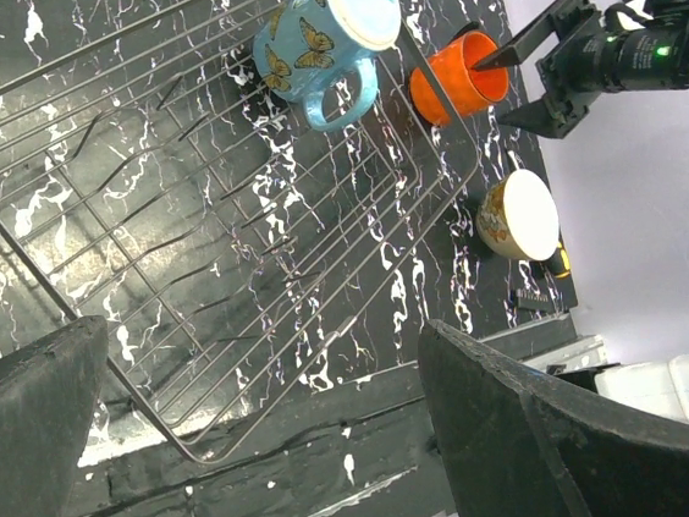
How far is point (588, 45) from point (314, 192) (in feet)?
1.01

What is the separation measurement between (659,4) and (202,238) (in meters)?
0.45

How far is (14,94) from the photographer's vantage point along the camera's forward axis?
371mm

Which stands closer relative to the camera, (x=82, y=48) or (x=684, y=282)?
(x=82, y=48)

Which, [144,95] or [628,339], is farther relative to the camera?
[628,339]

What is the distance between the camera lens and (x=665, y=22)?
507 mm

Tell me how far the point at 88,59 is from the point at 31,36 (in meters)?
0.05

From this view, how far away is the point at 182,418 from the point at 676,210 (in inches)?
27.24

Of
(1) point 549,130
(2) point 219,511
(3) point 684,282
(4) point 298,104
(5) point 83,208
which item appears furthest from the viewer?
(3) point 684,282

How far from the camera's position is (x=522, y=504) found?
9.4cm

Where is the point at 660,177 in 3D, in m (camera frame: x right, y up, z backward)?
(0.419, 0.108, -0.772)

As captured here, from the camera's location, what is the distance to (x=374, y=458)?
538 millimetres

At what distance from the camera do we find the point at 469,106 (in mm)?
638

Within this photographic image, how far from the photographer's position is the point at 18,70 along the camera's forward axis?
376 mm

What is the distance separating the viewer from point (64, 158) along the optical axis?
0.39 m

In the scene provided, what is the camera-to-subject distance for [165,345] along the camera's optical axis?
1.361 ft

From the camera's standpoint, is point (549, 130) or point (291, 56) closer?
point (291, 56)

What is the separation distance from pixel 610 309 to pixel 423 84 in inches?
17.54

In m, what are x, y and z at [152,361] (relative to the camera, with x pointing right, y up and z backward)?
(-0.154, -0.082, -0.405)

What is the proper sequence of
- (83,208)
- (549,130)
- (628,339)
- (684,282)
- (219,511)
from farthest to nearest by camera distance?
(628,339) → (684,282) → (549,130) → (219,511) → (83,208)

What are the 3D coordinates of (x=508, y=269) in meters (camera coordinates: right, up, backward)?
(0.217, -0.015, -0.748)

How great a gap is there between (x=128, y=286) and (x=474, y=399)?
1.154ft

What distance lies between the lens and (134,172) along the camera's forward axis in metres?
0.42
